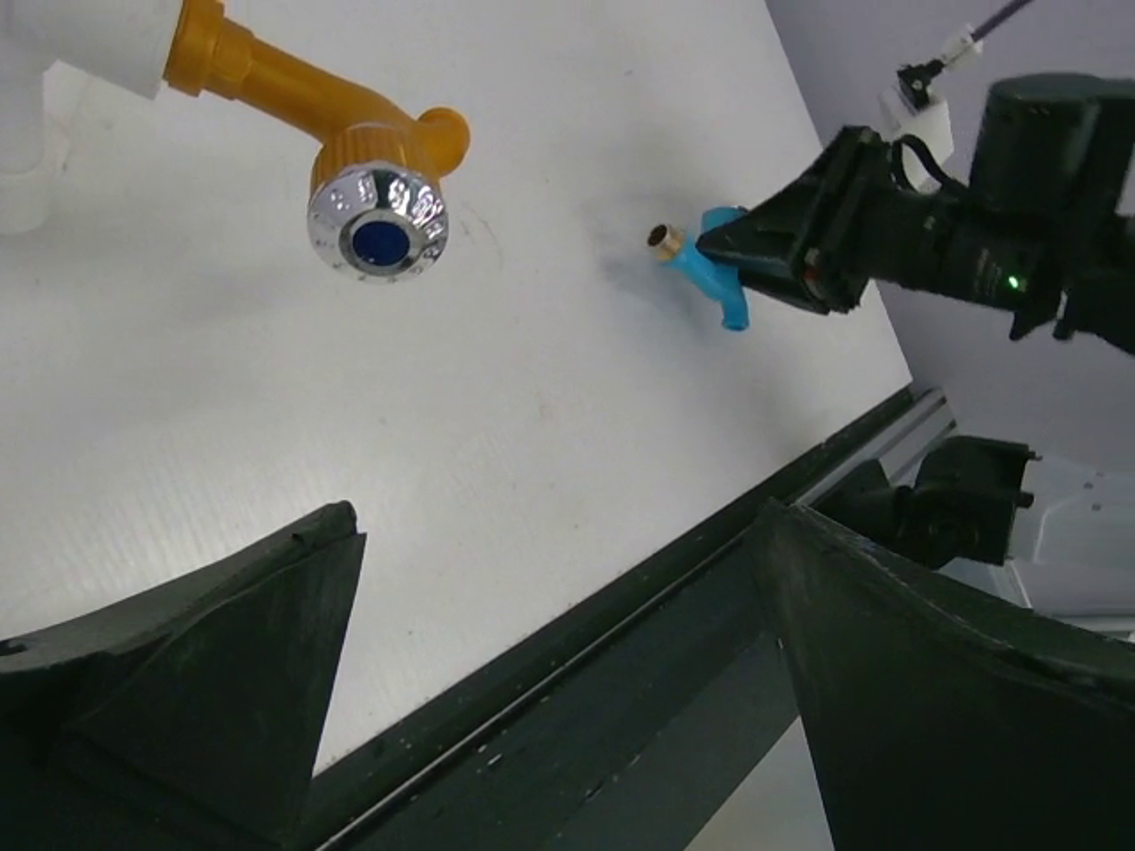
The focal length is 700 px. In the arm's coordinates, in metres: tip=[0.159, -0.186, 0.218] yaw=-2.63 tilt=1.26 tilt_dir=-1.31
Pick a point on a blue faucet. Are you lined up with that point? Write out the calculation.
Blue faucet: at (720, 284)
Going straight down, the gripper lands at: (273, 580)
Error right in the picture: about 0.261 m
Error up in the picture: about 0.214 m
Picture right, in the arm's axes = (cos(yaw), sin(yaw)) = (cos(-2.63), sin(-2.63)) = (-0.872, -0.490)
Picture up, in the arm's axes = (-sin(yaw), cos(yaw)) = (0.490, -0.872)
Move = error right * picture right + error up * picture up = 0.261 * (-0.872, -0.490) + 0.214 * (0.490, -0.872) = (-0.123, -0.314) m
Target = tip + move = (0.159, -0.186) + (-0.123, -0.314) = (0.036, -0.500) m
Length of the move = sqrt((-0.123)^2 + (-0.314)^2) = 0.337 m
Lined up (within 0.02 m)? 0.337 >= 0.02, so no
